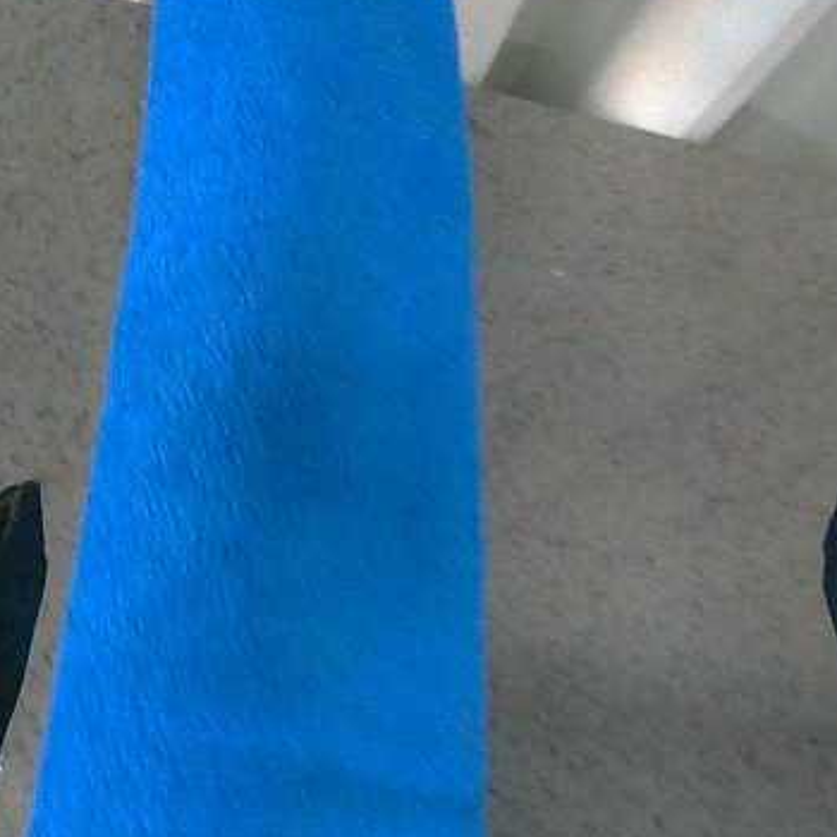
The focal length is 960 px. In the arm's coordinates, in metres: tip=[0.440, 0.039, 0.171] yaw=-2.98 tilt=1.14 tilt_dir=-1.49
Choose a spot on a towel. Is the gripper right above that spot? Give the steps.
Towel: at (269, 699)
Spot straight below the gripper: (269, 743)
Gap right in the image ≈ -0.001 m
Gap up in the image ≈ 0.008 m
Image right, in the arm's axes = (cos(yaw), sin(yaw)) = (cos(-2.98), sin(-2.98)) = (-0.987, -0.161)
Image up, in the arm's axes = (-sin(yaw), cos(yaw)) = (0.161, -0.987)
Move = gap right × image right + gap up × image up = -0.001 × (-0.987, -0.161) + 0.008 × (0.161, -0.987) = (0.002, -0.008) m
New position = tip + move = (0.440, 0.039) + (0.002, -0.008) = (0.442, 0.031) m
Length of the move = √(0.002² + (-0.008)²) = 0.008 m
Lined up (within 0.02 m)? 0.008 < 0.02, so yes
